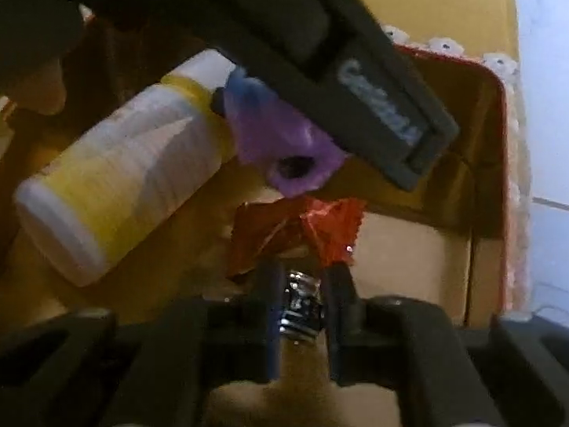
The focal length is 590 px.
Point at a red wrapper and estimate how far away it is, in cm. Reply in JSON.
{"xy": [311, 229], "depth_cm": 20.8}
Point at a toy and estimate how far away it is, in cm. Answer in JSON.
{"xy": [287, 143], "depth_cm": 18.3}
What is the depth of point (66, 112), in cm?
23.5
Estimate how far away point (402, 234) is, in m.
0.246
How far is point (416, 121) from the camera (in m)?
0.113
